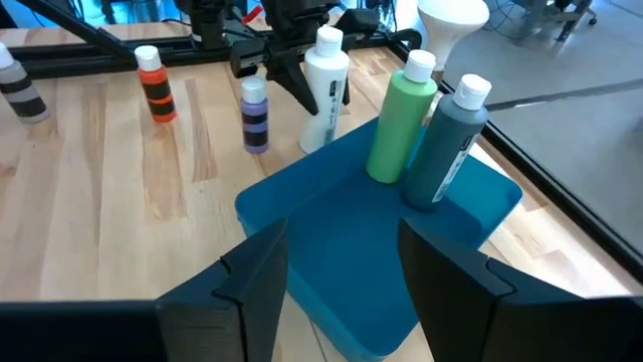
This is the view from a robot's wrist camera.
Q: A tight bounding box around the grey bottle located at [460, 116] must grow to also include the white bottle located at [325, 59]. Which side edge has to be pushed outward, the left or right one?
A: Left
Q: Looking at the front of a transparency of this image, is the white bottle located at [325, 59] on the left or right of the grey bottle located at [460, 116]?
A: Left
